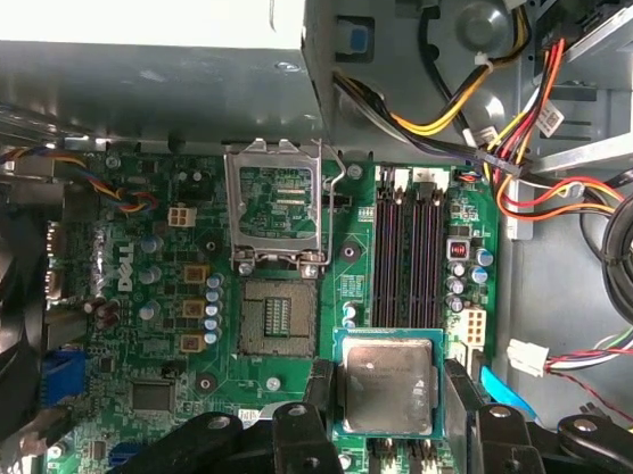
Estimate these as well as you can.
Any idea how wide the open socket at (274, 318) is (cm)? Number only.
4.1
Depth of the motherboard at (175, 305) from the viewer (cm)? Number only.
24.1
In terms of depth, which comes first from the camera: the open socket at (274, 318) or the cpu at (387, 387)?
cpu
